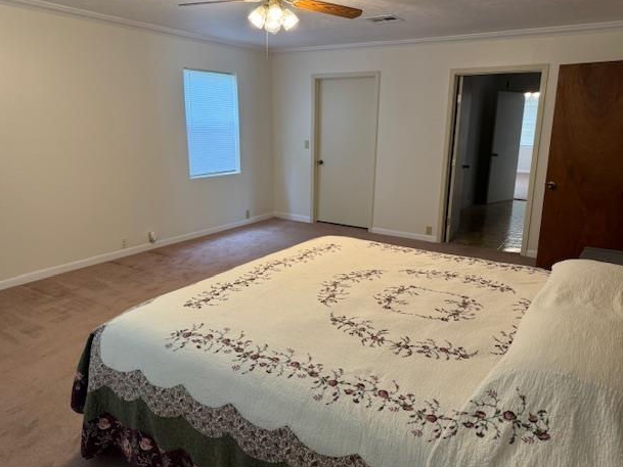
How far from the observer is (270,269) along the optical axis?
7.64 ft

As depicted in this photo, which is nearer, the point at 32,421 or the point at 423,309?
the point at 423,309

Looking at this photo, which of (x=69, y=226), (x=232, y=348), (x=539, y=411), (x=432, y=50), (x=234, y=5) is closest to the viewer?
(x=539, y=411)

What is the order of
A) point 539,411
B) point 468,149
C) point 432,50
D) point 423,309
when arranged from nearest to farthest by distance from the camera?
point 539,411 → point 423,309 → point 432,50 → point 468,149

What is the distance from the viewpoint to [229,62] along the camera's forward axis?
18.0ft

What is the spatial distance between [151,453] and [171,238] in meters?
3.73

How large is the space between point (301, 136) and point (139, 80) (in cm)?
229

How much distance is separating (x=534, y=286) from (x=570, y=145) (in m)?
2.29

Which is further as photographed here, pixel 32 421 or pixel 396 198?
pixel 396 198

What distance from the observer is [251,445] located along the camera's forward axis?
4.42 ft

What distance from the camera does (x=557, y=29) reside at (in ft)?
13.7

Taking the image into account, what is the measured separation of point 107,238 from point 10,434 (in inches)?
104

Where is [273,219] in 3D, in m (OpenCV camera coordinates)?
(-0.55, -0.21, 6.51)

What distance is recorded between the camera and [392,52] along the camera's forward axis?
5.16 meters

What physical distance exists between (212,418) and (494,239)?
4869 millimetres

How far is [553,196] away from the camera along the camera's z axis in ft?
12.8

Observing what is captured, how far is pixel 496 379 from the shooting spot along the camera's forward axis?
118 cm

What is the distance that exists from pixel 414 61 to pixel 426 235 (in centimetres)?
203

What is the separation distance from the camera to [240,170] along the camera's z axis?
594 cm

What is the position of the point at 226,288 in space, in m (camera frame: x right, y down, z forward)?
(-0.39, 0.26, 2.05)

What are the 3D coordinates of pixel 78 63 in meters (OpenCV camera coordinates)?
(-2.09, -1.52, 3.99)

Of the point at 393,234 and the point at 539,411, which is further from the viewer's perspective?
the point at 393,234

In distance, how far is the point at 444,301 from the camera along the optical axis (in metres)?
1.90
